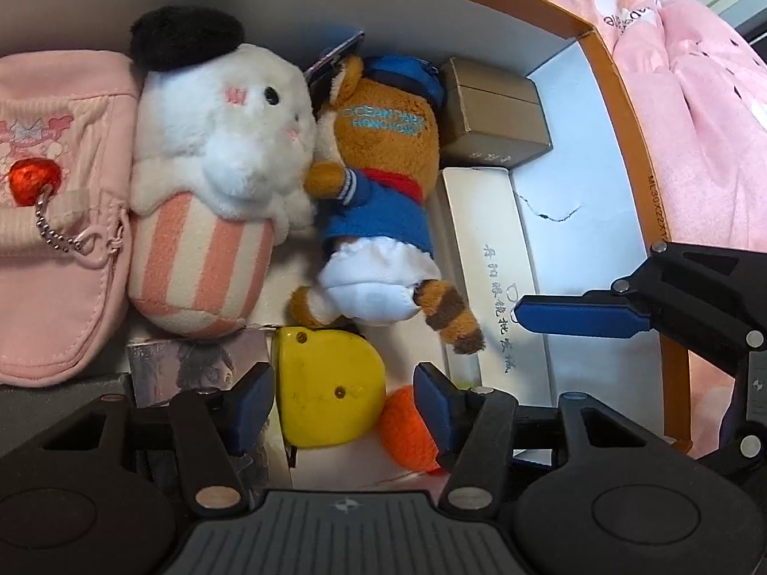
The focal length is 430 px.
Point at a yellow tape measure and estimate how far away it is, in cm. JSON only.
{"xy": [327, 384], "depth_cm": 17.5}
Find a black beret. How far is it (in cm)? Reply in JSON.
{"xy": [187, 38], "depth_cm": 12.0}
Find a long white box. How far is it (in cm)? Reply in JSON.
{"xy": [493, 266], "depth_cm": 21.5}
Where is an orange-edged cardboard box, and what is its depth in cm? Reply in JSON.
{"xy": [614, 77], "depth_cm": 16.4}
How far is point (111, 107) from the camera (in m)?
0.12
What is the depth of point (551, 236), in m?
0.22
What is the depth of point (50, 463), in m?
0.06
